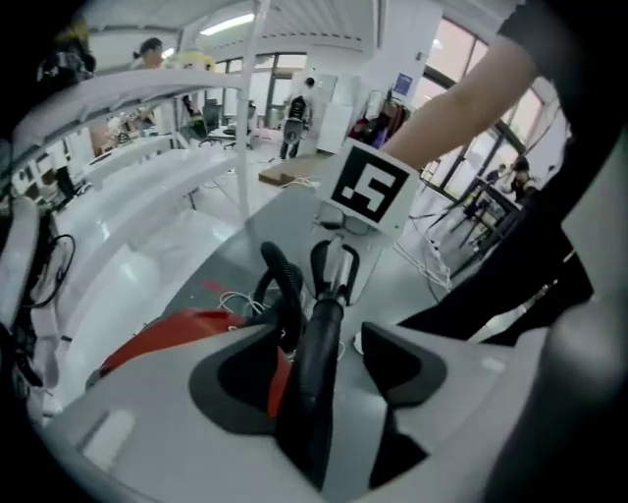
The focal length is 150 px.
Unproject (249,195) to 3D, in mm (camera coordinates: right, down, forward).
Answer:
(-800, -644, 1590)

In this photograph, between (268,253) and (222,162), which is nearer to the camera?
(268,253)

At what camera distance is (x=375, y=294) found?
71.2 centimetres

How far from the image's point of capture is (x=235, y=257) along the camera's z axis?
0.658m

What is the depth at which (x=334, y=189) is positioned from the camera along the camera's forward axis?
127 mm

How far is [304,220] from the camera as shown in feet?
3.139

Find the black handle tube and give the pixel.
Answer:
(316, 363)

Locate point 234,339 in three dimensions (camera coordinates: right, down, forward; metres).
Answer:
(-0.050, 0.053, 0.074)

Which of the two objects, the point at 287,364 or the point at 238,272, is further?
the point at 238,272

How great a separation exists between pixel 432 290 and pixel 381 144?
2.884 m

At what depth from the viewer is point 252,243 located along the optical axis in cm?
74.0

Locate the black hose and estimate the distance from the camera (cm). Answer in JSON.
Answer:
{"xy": [284, 281], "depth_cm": 28.7}

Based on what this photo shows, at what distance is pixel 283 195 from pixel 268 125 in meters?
3.688

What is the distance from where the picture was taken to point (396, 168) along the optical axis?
0.317ft

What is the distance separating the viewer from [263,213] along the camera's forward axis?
3.021 feet

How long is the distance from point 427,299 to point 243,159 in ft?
4.271

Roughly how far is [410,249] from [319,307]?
1.134 m

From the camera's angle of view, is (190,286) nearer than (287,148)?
Yes

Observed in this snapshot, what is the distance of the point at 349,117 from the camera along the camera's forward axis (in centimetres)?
227.2
